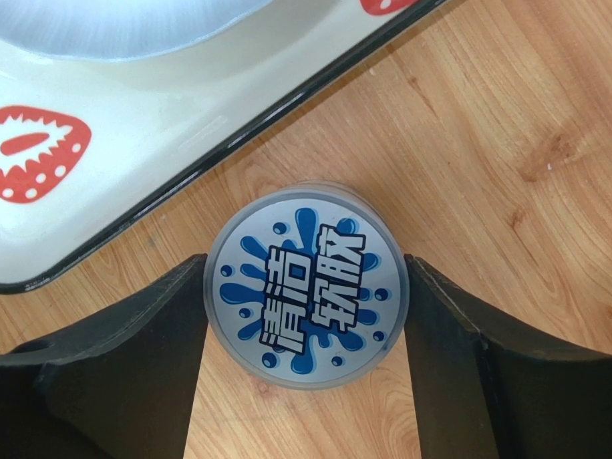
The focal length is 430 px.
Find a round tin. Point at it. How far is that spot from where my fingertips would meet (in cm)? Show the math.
Where the fingertips would meet: at (301, 266), depth ≈ 14.9 cm
Round tin: at (307, 282), depth ≈ 13.2 cm
Forward = object depth - fingertip depth = 13.2 - 14.9 = -1.7 cm
Right of the fingertips ≈ 0.2 cm
Down from the fingertips ≈ 0.3 cm
Total distance = √(forward² + right² + down²) = √((-1.7)² + 0.2² + 0.3²) = 1.7 cm
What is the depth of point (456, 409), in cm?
8.6
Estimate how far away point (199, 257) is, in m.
0.138
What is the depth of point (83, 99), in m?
0.200
